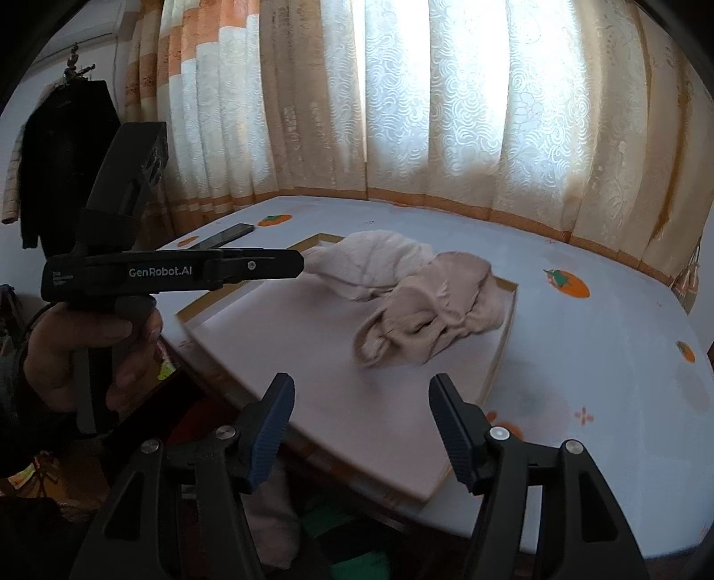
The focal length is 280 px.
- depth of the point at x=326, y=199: 705 millimetres
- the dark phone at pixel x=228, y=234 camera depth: 519 millimetres
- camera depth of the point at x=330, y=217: 567 millimetres
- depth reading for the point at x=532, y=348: 229 millimetres
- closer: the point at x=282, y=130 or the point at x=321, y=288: the point at x=321, y=288
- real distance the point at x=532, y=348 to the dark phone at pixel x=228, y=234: 569 millimetres
